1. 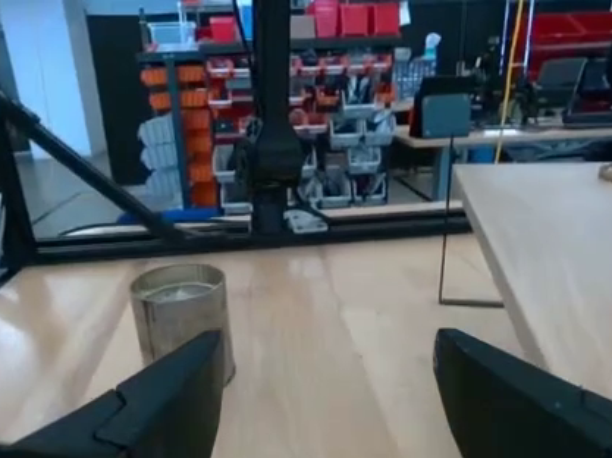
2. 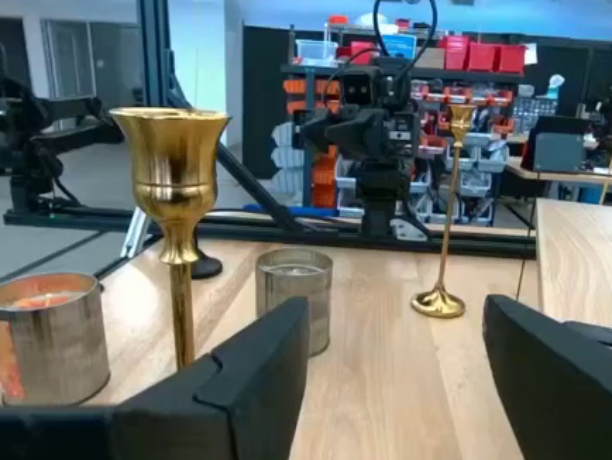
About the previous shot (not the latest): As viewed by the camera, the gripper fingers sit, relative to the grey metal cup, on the right.
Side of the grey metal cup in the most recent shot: left.
